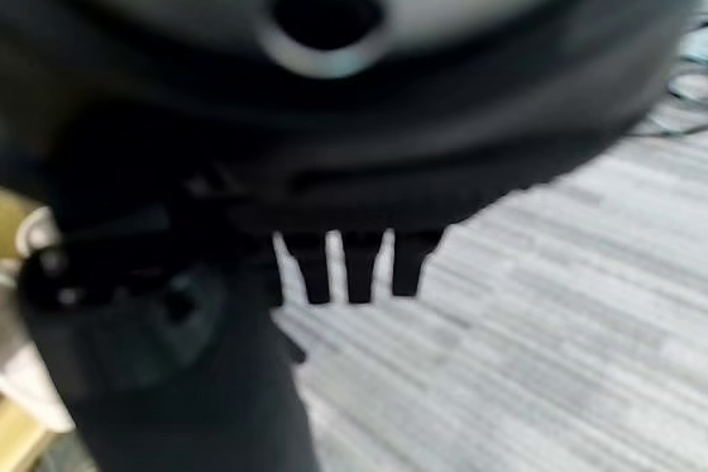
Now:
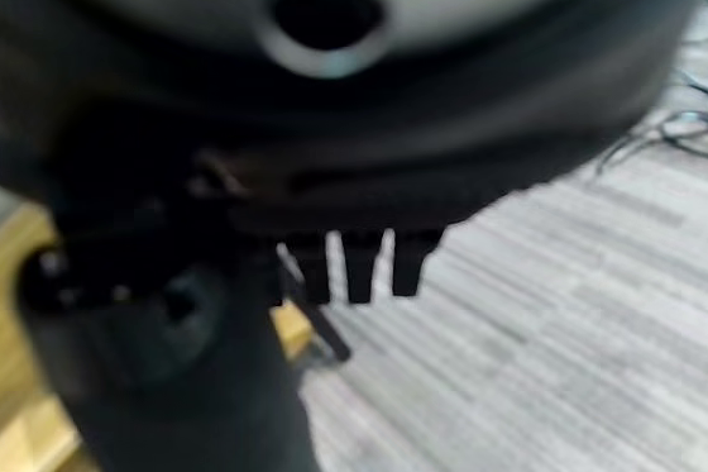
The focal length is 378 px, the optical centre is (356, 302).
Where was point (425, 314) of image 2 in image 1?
[375, 310]
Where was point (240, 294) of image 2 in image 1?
on the gripper
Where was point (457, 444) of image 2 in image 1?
[414, 433]
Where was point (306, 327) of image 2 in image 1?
hidden
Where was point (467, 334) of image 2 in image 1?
[415, 325]
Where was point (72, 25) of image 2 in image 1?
on the gripper
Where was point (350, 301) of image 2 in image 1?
on the gripper
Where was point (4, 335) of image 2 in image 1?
out of view
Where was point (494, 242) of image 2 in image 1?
hidden
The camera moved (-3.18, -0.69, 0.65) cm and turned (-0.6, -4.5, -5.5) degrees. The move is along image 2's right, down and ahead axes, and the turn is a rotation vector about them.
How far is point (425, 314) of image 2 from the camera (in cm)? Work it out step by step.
Match in image 1: (375, 310)
Lens distortion: small
With the camera's turn undone = (375, 310) rotated by (0.6, 4.5, 5.5) degrees = (404, 309)
Disparity in x = 404 − 425 = -21 px
Pixels from centre = 404 − 356 = 48 px
Depth = (focal length × move right − pixels from centre × move ahead) / disparity = (378 × (-3.18) − 48 × 0.65) / (-21) = (-1202.04 − 31.2) / (-21) = -1233.24 / (-21) = 58.7 cm
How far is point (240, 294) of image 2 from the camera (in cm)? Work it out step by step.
Match in image 1: it moves with the camera, so can't triangulate
Estimated depth ≈ 7.6 cm
